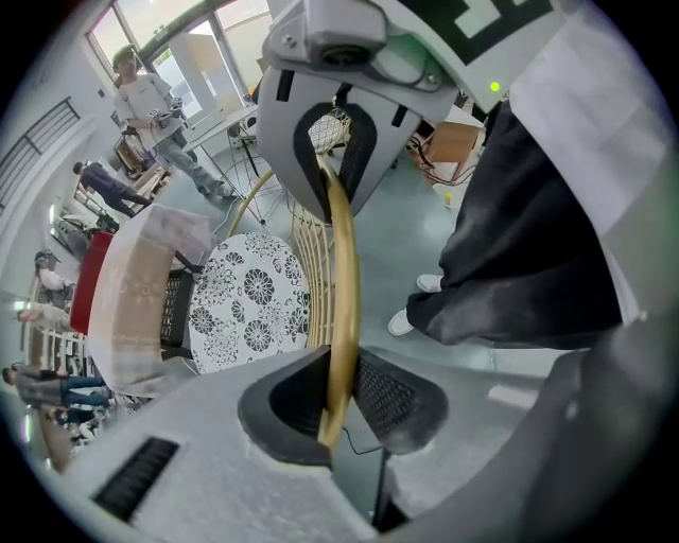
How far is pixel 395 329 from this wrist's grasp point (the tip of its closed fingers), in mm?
711

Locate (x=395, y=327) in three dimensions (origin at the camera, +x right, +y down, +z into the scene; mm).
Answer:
(270, 286, 728)

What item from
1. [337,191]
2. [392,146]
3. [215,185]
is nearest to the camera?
[392,146]

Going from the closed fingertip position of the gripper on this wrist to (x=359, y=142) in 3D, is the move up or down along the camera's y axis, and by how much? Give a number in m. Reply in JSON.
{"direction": "up", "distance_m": 0.141}

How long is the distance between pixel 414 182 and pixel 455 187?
38.0 centimetres

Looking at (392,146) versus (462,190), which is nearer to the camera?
(392,146)

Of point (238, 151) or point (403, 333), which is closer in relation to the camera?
point (403, 333)

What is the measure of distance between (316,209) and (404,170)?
1.360 m

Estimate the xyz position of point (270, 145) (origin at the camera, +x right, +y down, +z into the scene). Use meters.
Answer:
(-0.042, -0.075, 0.079)

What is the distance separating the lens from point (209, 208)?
1.326m

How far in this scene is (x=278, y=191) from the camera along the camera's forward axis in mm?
1229

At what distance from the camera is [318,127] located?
2.311 feet

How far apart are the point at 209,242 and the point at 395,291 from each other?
0.943m

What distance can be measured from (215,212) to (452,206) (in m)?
2.046

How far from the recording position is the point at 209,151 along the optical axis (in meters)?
1.818

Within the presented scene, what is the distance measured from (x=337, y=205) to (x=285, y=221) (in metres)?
1.093

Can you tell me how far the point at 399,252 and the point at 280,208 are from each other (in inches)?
36.26

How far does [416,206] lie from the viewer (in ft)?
3.289

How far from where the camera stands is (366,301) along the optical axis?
83.3 cm

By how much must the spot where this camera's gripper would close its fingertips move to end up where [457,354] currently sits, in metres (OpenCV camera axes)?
(0.634, 0.416, 0.580)

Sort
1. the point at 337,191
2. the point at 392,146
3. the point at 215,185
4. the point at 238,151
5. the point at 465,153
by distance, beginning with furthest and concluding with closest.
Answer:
1. the point at 238,151
2. the point at 215,185
3. the point at 465,153
4. the point at 337,191
5. the point at 392,146

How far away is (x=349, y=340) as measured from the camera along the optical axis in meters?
0.091

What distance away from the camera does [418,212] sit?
0.986m

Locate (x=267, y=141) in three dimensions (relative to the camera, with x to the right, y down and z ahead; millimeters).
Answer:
(-43, -76, 76)

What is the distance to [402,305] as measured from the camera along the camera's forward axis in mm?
806

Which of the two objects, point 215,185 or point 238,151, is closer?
point 215,185

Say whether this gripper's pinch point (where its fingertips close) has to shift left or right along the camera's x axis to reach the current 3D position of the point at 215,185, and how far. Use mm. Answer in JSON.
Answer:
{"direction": "left", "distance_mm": 1232}
